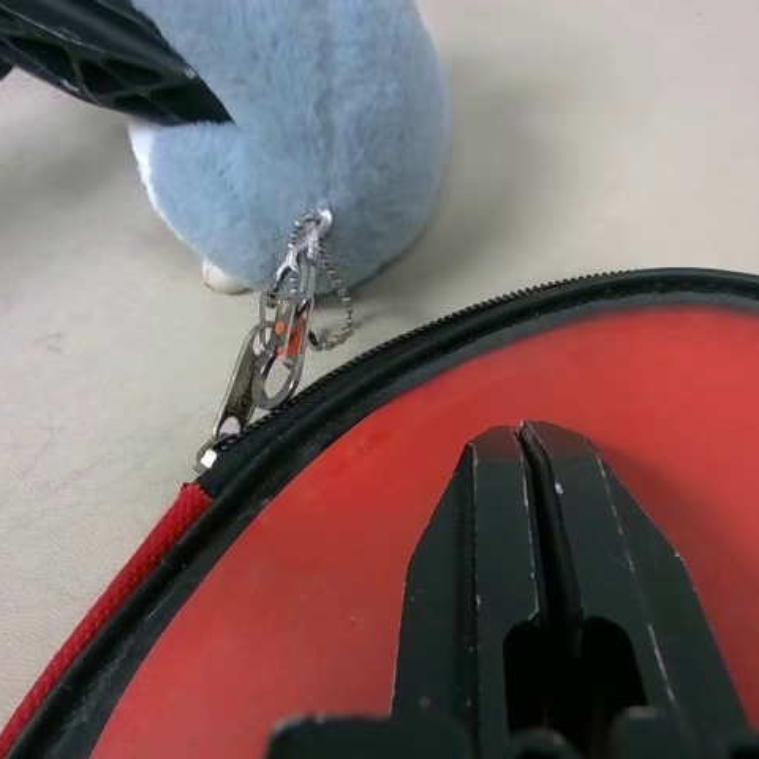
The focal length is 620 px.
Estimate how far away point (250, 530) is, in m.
0.106
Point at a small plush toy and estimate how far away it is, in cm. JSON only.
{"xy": [331, 86], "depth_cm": 11.8}
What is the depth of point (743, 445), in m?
0.103
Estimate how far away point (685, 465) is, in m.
0.101
